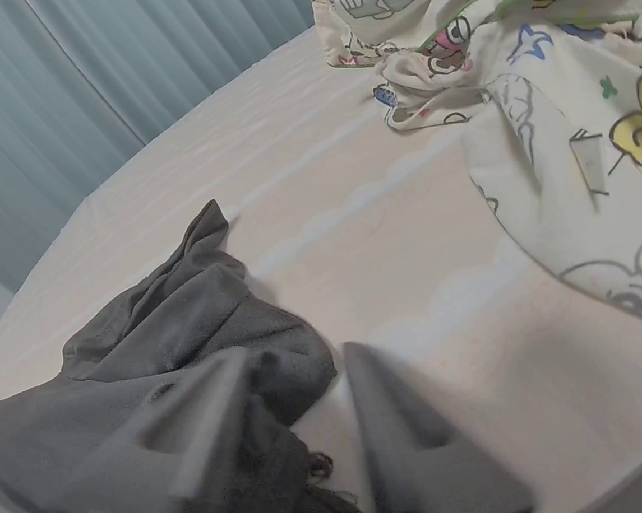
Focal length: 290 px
Q: Not the pixel distance, the real one: how far is point (365,43) from point (285,23)? Use metres.
A: Around 1.322 metres.
Q: Find the depth of point (363,224). Use metres.
A: Around 0.137 metres.
Q: From the camera, how far is point (365,43)? Use metres.
A: Around 0.147 metres.
